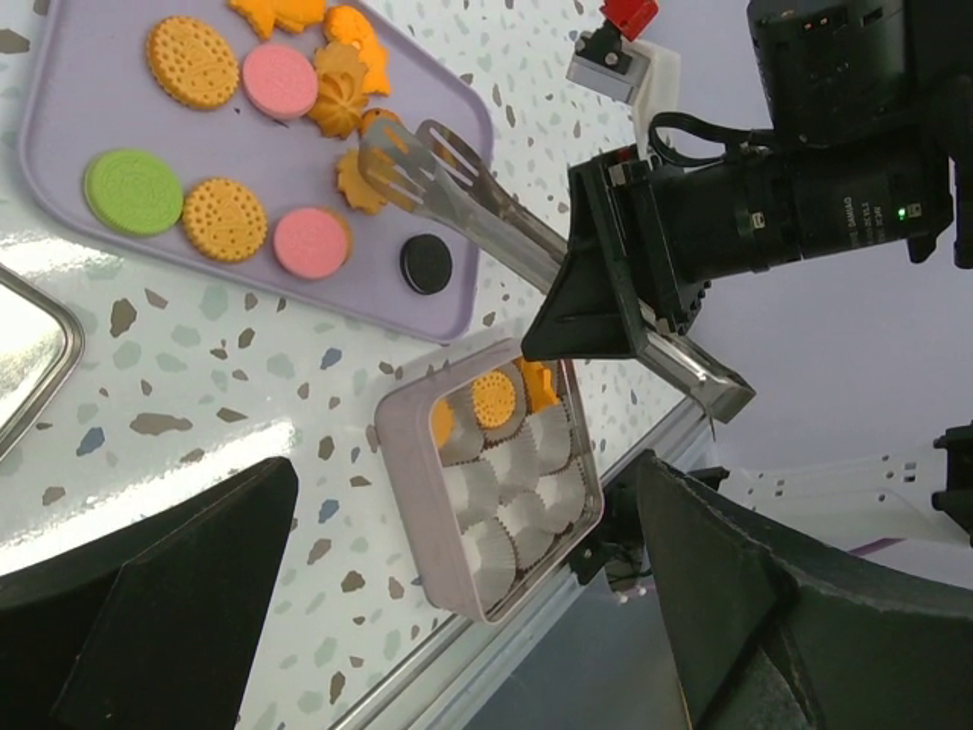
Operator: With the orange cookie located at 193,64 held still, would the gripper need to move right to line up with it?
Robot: Nope.
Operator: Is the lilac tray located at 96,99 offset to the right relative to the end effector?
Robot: Nope.
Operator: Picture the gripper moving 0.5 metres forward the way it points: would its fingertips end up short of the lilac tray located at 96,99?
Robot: Nope.
